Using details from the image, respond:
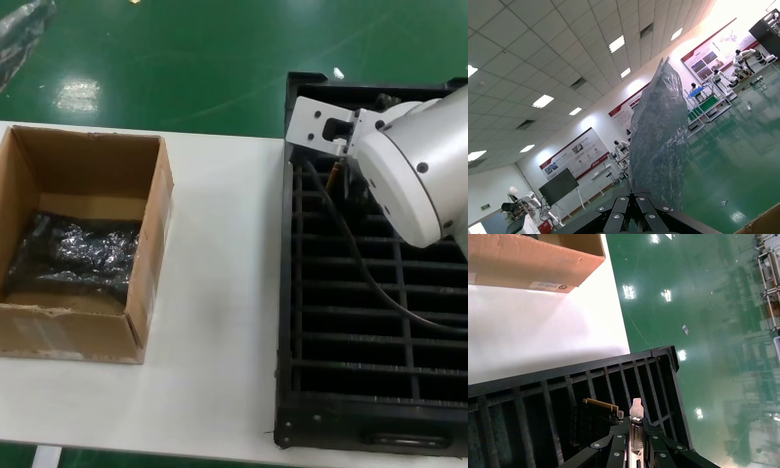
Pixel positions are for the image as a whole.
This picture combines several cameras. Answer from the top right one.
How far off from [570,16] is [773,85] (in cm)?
530.4

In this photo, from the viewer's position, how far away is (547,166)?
8.259 m

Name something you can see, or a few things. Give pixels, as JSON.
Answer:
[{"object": "limp grey-blue packaging", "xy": [658, 141]}]

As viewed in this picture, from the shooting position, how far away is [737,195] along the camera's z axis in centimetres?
217.5

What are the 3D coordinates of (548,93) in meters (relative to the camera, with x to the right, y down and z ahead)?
(-2.189, -0.671, 5.606)

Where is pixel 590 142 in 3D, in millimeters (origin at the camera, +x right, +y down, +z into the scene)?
(-1373, 1107, 8194)

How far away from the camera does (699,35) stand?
7.840 m

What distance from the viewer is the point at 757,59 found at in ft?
13.435

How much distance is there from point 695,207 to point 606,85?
6.101 metres

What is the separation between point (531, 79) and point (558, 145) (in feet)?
14.774

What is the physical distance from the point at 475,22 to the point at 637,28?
3.945 m

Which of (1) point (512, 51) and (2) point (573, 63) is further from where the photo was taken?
(2) point (573, 63)

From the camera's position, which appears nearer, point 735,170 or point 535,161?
point 735,170

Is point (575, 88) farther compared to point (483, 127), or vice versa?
point (575, 88)

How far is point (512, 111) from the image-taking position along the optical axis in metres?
5.231

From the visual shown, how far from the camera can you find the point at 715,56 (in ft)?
24.693

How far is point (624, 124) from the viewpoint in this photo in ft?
26.718

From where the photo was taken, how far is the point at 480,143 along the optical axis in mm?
5654
